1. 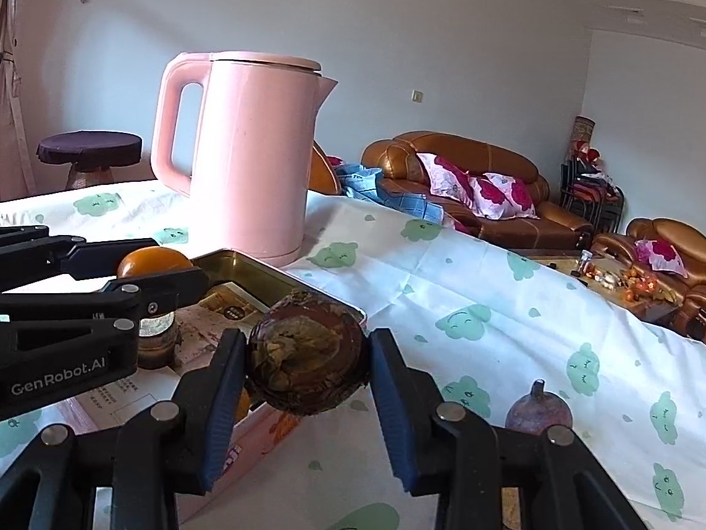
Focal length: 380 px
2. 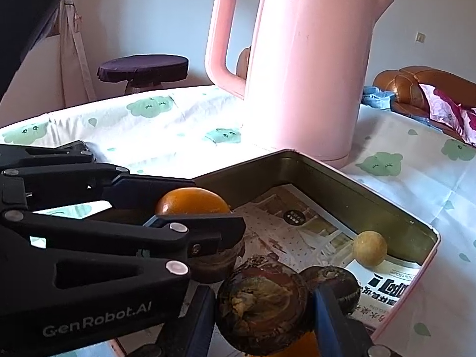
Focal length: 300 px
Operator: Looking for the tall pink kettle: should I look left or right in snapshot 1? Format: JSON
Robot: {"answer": "left"}
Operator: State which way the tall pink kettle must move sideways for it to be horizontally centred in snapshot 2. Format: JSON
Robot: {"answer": "left"}
